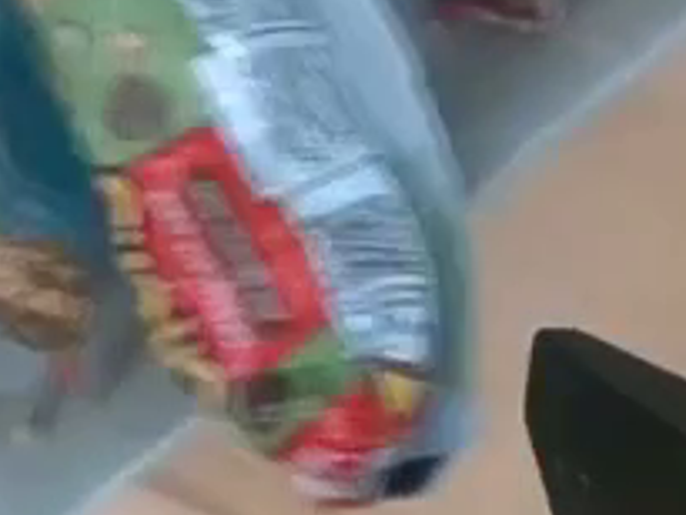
pixel <376, 349> distance to camera = 12.2 centimeters
pixel <460, 25> distance to camera = 16.5 centimeters
pixel <657, 429> distance to camera = 8.7 centimeters
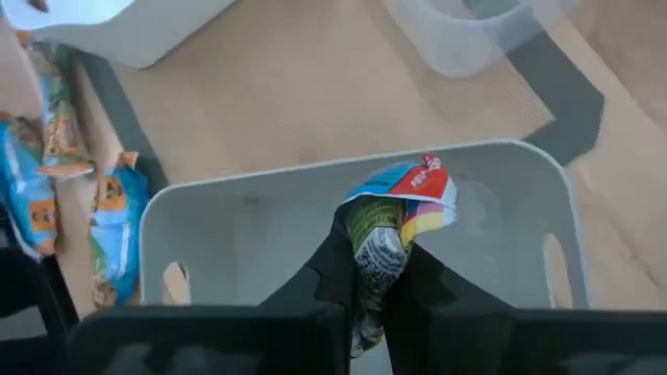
pixel <423, 148> distance to camera = 22.2 centimeters
pixel <430, 211> distance to camera = 7.9 centimeters
pixel <147, 352> distance to camera = 3.6 centimeters
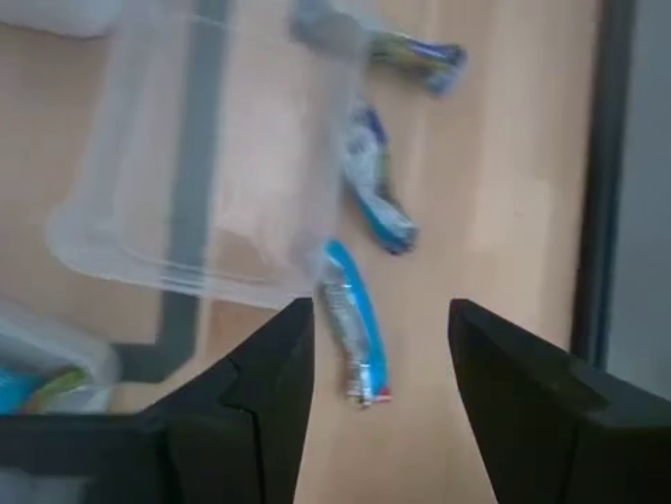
pixel <333, 228> distance to camera = 33.8 centimeters
pixel <44, 212> distance to camera = 29.4 centimeters
pixel <134, 339> distance to camera = 30.4 centimeters
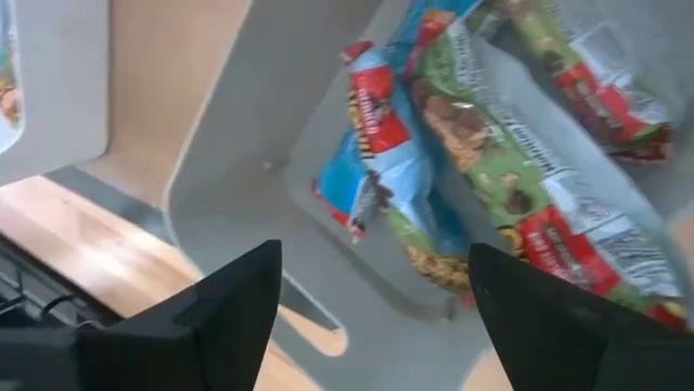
pixel <299, 29> distance to camera = 13.6 centimeters
pixel <370, 38> distance to camera = 17.5 centimeters
pixel <474, 350> distance to camera = 14.3 centimeters
